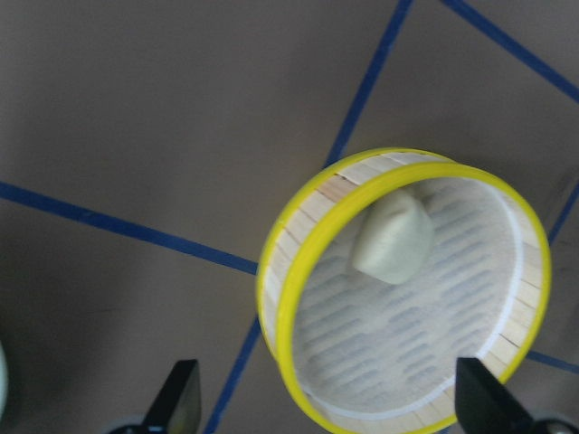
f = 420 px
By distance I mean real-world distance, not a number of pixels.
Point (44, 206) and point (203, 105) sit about 11.6 cm from each other.
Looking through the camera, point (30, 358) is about 28.3 cm away.
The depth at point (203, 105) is 27.0 cm.
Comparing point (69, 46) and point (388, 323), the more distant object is point (388, 323).
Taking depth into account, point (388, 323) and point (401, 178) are 12.7 cm apart.
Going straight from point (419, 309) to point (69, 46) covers 29.6 cm.
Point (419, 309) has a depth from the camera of 32.6 cm.
